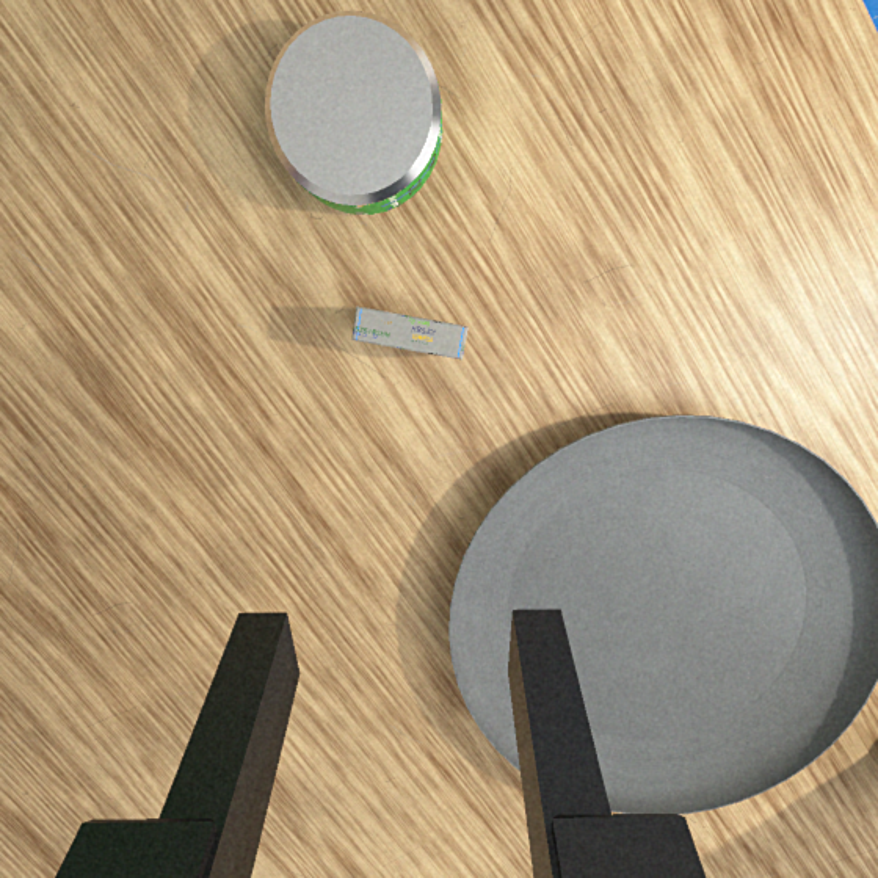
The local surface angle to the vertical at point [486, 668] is 69°.
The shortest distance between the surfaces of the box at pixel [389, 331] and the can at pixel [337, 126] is 49 millimetres.
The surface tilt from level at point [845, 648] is 26°.
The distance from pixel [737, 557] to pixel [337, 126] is 327 millimetres.
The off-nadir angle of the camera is 12°.
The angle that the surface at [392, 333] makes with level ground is 0°.
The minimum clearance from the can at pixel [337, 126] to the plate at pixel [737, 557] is 156 millimetres.
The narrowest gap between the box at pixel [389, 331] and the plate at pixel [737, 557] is 72 millimetres.
